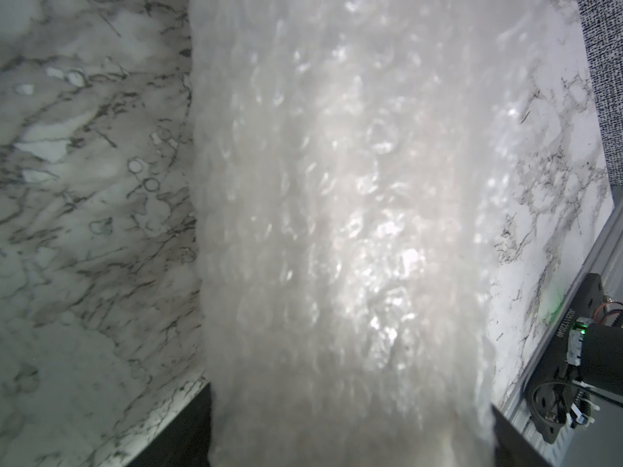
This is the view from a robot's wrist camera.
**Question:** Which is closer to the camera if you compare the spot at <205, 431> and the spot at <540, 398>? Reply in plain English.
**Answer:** I'd say the spot at <205, 431>.

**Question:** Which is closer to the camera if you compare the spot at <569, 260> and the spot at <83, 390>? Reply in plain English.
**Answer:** I'd say the spot at <83, 390>.

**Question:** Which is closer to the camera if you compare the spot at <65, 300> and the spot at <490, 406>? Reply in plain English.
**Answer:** I'd say the spot at <490, 406>.

